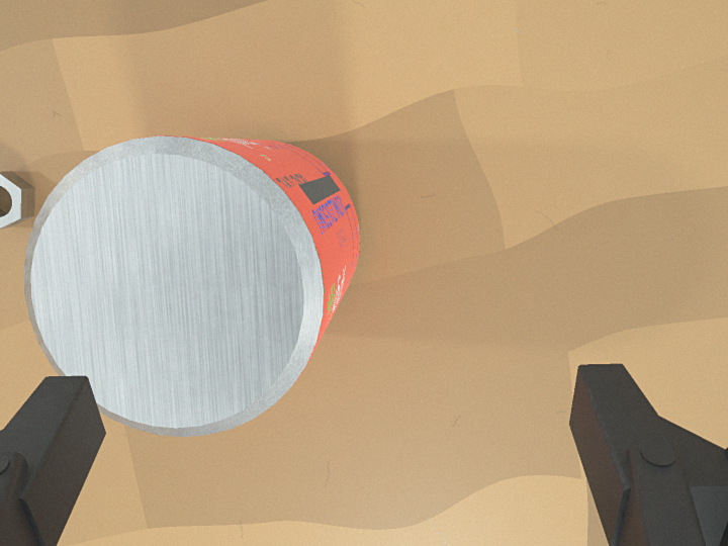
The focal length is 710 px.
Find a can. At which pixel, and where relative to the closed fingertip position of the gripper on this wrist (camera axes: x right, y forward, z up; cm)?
(189,276), offset (-3.5, 4.1, 2.2)

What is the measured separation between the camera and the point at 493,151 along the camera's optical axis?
264mm

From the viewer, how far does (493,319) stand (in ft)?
0.902

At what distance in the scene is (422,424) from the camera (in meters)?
0.285

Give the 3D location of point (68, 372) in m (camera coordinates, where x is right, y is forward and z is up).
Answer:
(-0.072, 0.174, -0.024)

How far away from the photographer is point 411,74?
0.262 m

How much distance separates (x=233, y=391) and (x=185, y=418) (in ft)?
0.045

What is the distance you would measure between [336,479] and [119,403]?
137 millimetres

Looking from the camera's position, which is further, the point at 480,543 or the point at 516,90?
the point at 480,543

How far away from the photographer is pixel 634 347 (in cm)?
27.2

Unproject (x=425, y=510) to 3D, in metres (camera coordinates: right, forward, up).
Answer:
(0.025, 0.291, -0.097)

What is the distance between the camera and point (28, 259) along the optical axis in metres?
0.172

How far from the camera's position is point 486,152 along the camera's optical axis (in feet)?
0.867

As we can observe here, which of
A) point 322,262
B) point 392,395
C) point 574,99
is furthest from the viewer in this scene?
point 392,395

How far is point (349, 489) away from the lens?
292 mm

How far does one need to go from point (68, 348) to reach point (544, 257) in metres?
0.171

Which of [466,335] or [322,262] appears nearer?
[322,262]

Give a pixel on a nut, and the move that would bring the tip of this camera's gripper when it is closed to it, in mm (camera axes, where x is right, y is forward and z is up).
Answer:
[19, 199], offset (-125, 145, 50)

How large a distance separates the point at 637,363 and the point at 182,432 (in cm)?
17.8
